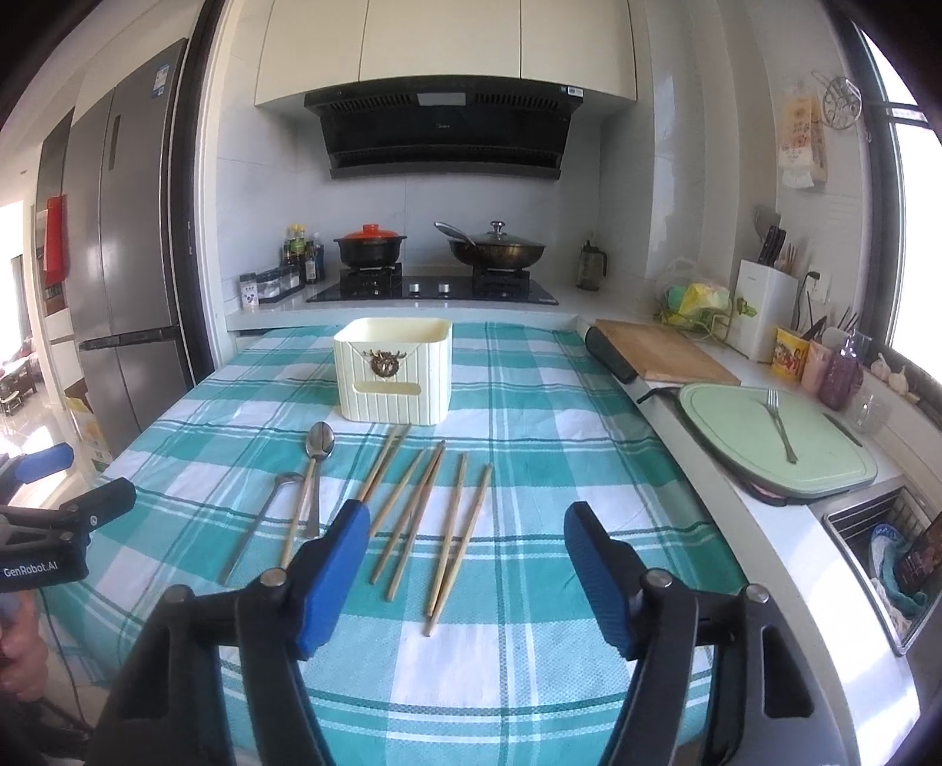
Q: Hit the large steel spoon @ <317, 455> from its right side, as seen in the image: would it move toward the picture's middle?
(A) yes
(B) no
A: B
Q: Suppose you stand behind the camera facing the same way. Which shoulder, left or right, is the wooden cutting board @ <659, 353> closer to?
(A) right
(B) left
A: A
